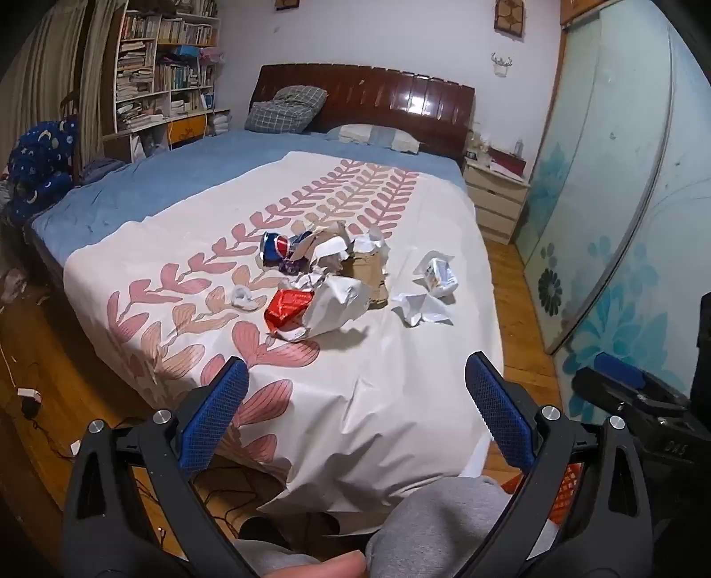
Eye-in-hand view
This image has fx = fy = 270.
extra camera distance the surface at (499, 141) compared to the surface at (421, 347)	1.37m
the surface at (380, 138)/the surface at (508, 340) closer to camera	the surface at (508, 340)
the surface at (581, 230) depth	0.96m
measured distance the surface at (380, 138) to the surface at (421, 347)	1.66m
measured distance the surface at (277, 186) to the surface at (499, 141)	1.81m
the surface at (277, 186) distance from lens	0.83m
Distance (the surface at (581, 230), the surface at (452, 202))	0.75m
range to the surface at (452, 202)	0.88m
